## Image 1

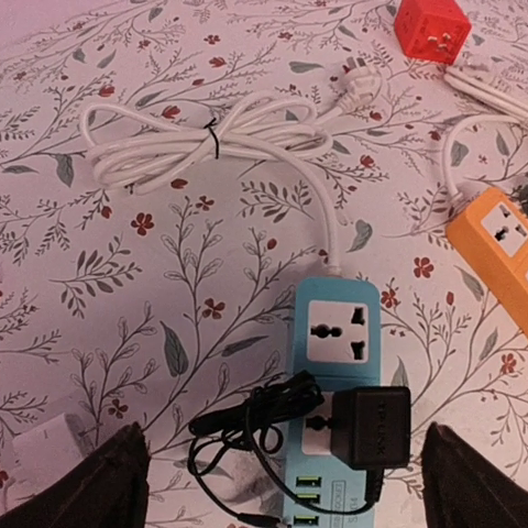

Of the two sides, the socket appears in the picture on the right.
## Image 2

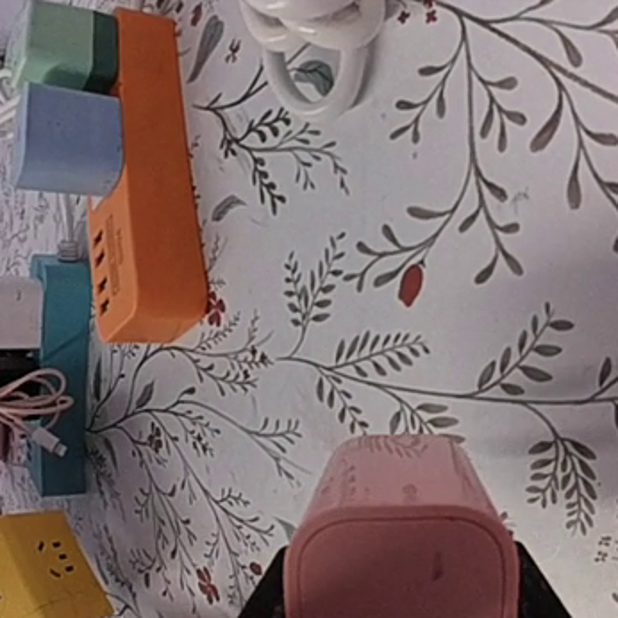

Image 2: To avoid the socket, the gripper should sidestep right.
